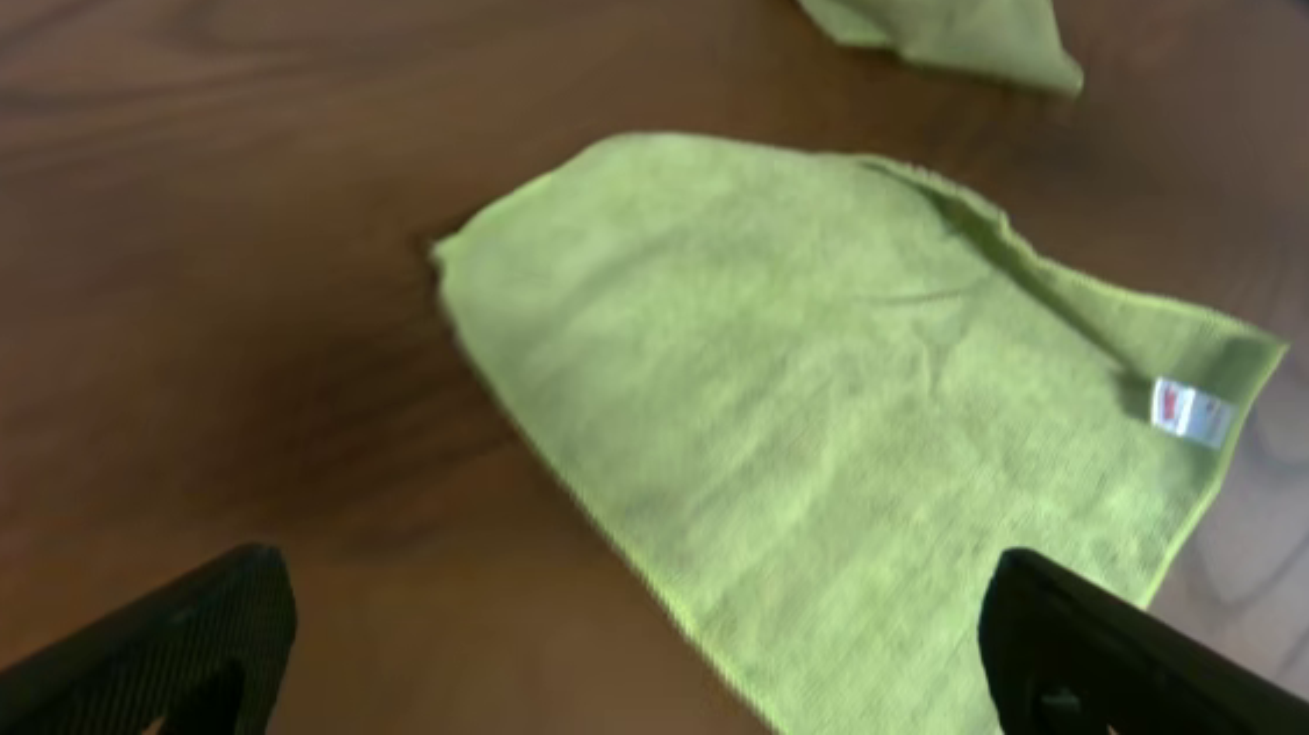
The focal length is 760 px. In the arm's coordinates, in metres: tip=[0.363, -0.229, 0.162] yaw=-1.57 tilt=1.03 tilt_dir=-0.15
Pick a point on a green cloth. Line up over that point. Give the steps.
Green cloth: at (819, 387)
Going straight down, the gripper lands at: (487, 701)
Gap right in the picture ≈ 0.126 m
Gap up in the picture ≈ 0.124 m
Picture right, in the arm's axes = (cos(yaw), sin(yaw)) = (cos(-1.57), sin(-1.57)) = (0.001, -1.000)
Picture up, in the arm's axes = (-sin(yaw), cos(yaw)) = (1.000, 0.001)
Move = gap right × picture right + gap up × picture up = 0.126 × (0.001, -1.000) + 0.124 × (1.000, 0.001) = (0.124, -0.126) m
Target = tip + move = (0.363, -0.229) + (0.124, -0.126) = (0.487, -0.355) m
Length of the move = √(0.124² + (-0.126)²) = 0.177 m
Lined up before the move (within 0.02 m)? 0.177 ≥ 0.02, so no
